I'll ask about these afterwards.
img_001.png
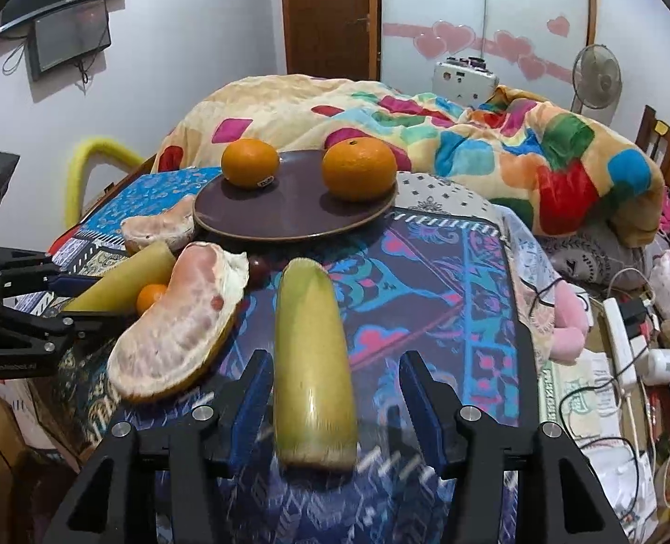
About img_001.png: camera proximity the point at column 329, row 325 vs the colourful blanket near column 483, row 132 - The point at column 329, row 325
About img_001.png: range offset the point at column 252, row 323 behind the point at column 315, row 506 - 7.5 cm
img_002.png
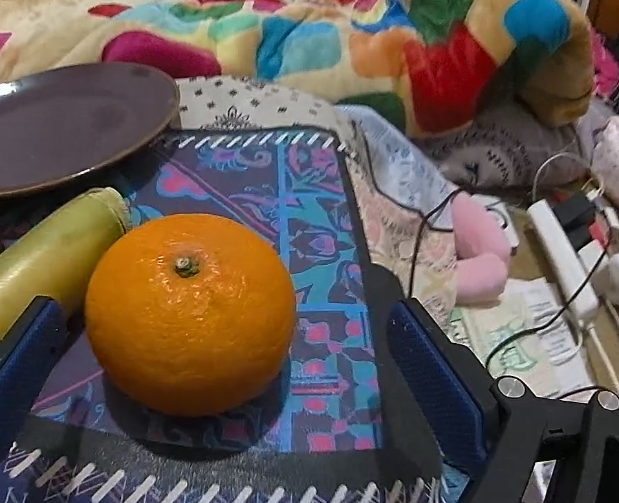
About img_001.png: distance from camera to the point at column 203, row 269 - 16.6 cm
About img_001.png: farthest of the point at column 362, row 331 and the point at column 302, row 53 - The point at column 302, row 53
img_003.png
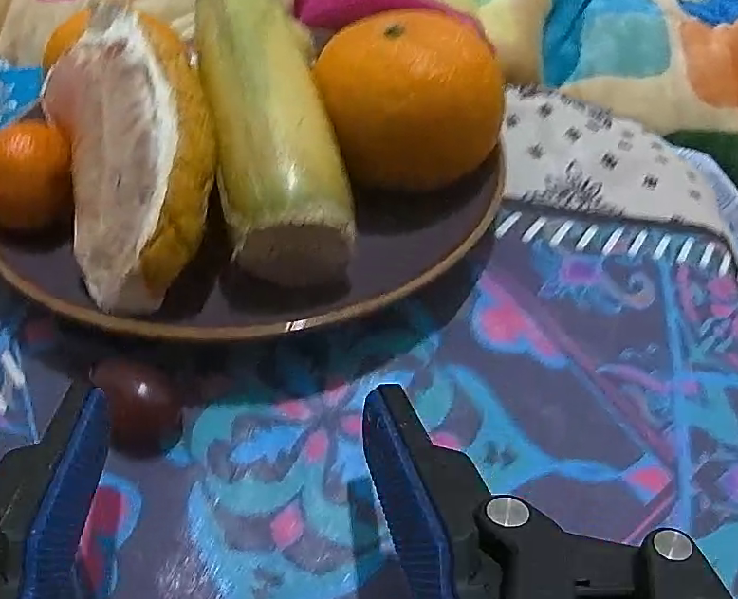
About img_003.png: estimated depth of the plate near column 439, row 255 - 16.2 cm
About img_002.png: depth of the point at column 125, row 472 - 10.4 cm
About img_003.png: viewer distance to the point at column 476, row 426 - 15.1 cm
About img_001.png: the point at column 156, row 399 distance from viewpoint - 11.7 cm
